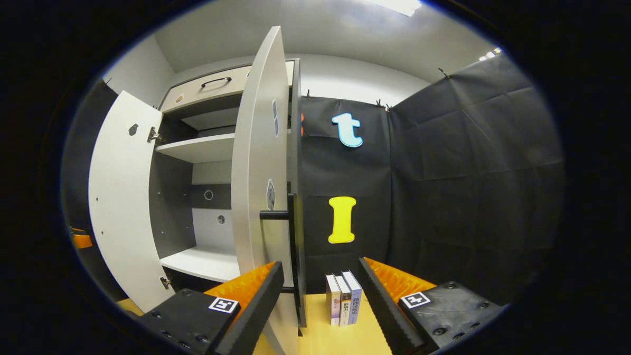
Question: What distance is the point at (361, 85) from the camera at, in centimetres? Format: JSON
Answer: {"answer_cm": 113.3}

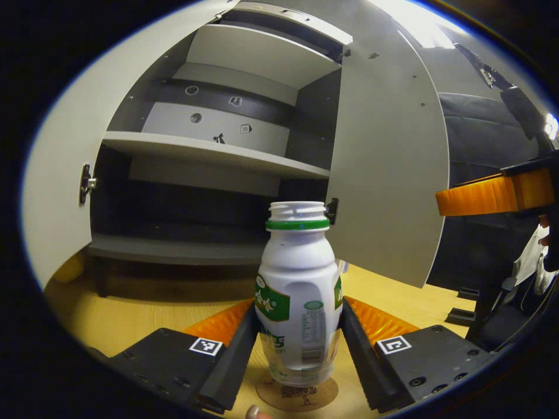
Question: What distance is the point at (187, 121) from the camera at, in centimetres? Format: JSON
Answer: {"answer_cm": 48.3}

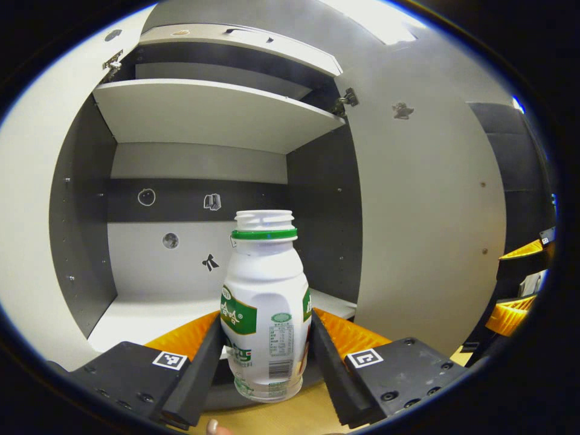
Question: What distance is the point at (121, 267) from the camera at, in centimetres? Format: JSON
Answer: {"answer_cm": 32.2}

